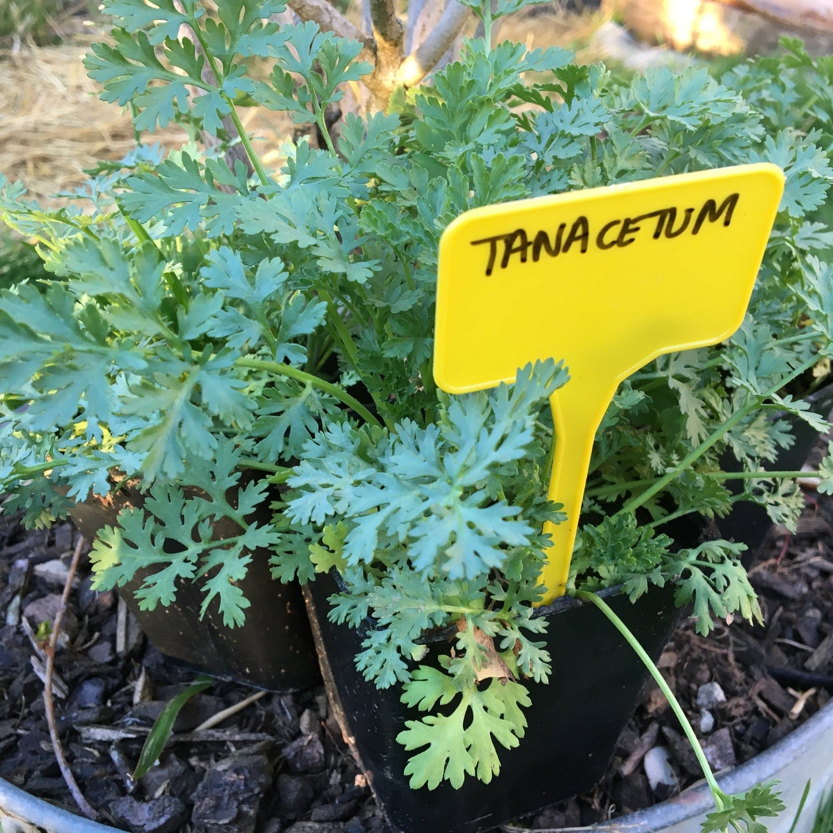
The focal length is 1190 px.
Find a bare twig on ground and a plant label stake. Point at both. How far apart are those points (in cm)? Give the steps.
Bare twig on ground: at (48, 689), depth ≈ 44.3 cm
Plant label stake: at (597, 297), depth ≈ 30.0 cm
Gap across the image ≈ 22.5 cm
Depth gap = 44.3 - 30.0 = 14.3 cm
Straight-line distance = sqrt(gap across the image^2 + depth gap^2) = sqrt(22.5^2 + 14.3^2) = 26.7 cm
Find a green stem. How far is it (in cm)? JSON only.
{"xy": [709, 474], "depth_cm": 37.2}
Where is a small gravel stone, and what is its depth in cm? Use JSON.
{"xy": [49, 614], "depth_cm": 48.1}
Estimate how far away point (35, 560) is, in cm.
50.6
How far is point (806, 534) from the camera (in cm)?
53.4
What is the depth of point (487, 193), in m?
0.32
